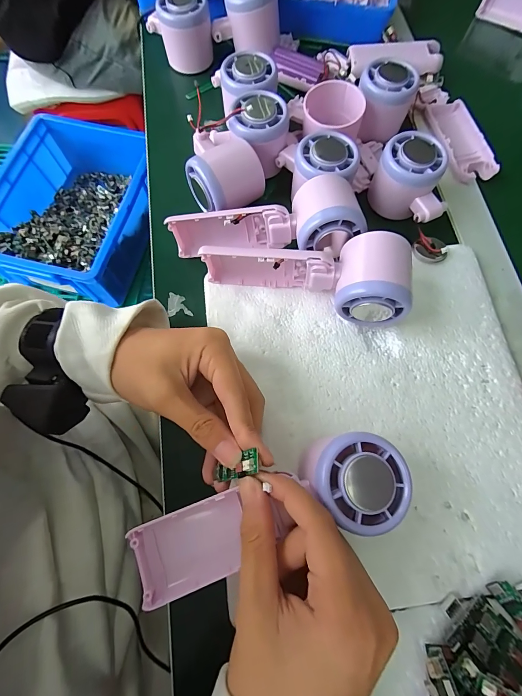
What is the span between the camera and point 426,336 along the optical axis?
0.274 meters

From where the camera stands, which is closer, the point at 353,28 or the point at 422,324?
the point at 422,324

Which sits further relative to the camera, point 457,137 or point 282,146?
point 457,137

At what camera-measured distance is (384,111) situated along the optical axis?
1.045 ft

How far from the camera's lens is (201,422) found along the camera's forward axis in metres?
0.204

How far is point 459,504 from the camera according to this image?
23.4 cm

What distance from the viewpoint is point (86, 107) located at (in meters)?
0.787

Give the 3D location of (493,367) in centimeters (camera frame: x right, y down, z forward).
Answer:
(19.0, 1.6, 26.5)

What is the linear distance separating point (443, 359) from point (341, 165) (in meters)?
0.185

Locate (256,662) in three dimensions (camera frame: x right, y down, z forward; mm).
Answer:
(-2, 148, 152)

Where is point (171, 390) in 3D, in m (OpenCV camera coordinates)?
(-0.057, 0.027, 0.205)

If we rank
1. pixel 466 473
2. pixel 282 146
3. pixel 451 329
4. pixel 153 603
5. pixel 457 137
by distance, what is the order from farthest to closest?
pixel 457 137
pixel 282 146
pixel 451 329
pixel 466 473
pixel 153 603

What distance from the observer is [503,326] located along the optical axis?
0.938 feet

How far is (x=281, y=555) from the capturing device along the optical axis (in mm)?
178

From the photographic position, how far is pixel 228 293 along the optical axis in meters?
0.288

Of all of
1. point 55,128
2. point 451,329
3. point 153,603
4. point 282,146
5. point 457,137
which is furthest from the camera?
point 55,128

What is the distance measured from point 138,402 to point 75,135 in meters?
0.725

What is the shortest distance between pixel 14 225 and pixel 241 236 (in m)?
0.597

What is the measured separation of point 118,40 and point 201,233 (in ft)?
2.200

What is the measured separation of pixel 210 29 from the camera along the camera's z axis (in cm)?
36.0

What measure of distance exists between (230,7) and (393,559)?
0.535m

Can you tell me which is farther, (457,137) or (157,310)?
(457,137)

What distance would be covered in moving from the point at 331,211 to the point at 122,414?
0.335 metres
